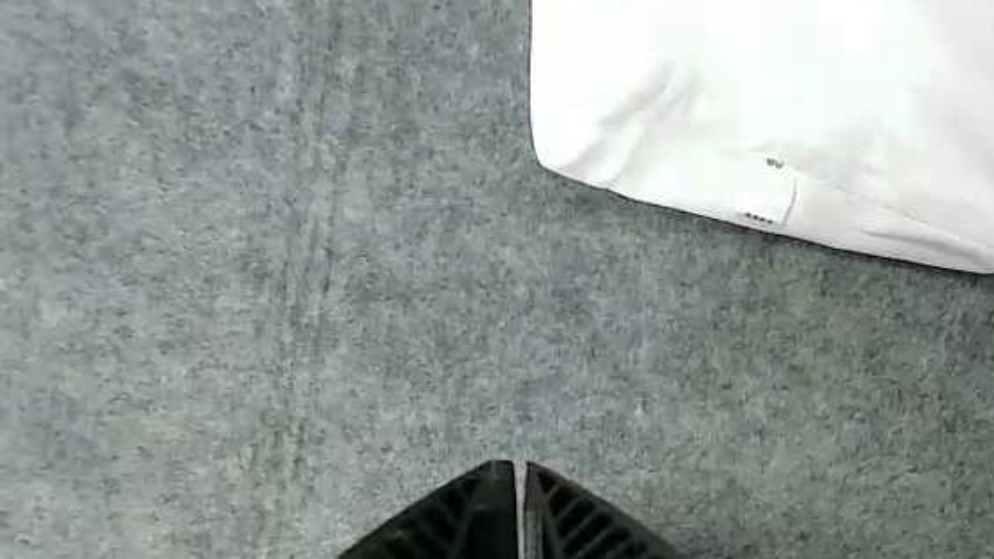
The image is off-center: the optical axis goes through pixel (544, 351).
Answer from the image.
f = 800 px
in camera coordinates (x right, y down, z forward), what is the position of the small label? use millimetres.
(59, -39, 215)
